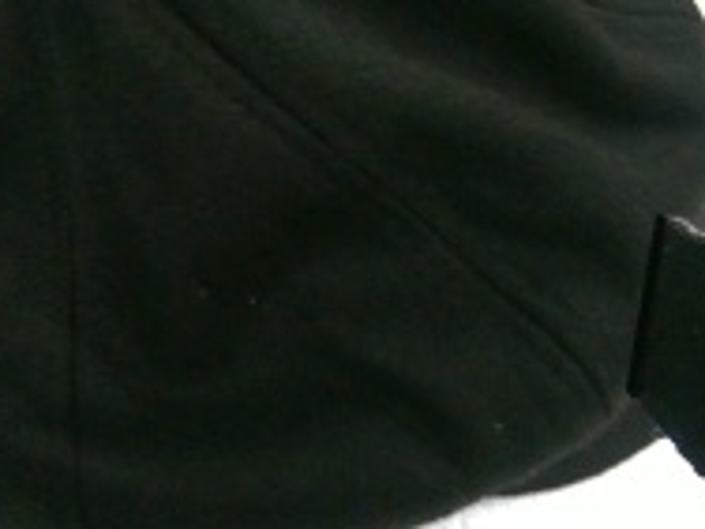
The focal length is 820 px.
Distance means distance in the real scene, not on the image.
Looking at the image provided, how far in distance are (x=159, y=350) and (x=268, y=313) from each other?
21 mm

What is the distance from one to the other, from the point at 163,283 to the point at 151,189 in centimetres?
1.7

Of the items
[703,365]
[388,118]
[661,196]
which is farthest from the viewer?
[661,196]

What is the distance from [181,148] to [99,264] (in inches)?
1.05

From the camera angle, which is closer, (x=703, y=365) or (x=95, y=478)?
(x=703, y=365)

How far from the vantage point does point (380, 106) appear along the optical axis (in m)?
0.14

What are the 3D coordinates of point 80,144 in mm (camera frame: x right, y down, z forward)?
(-48, -21, 139)

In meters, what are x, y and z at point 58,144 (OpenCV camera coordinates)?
(-0.053, -0.022, 0.140)

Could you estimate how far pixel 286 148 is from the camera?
13.9 cm

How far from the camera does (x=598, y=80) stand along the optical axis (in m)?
0.16

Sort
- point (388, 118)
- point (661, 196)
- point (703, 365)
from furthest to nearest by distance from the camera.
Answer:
1. point (661, 196)
2. point (388, 118)
3. point (703, 365)

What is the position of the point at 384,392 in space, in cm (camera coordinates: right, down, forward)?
(0.5, 2.2, 14.8)

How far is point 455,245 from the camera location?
147 millimetres

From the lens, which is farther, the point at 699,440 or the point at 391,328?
the point at 391,328

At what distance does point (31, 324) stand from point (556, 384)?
95 millimetres

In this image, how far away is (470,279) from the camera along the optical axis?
148 mm

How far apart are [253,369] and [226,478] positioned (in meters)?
0.02

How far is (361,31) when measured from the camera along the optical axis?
0.14 m

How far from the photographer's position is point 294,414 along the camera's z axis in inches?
5.83

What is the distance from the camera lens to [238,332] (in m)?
0.15

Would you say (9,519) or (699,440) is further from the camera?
(9,519)

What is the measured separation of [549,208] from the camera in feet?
0.49

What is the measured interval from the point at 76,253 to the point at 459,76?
76 mm
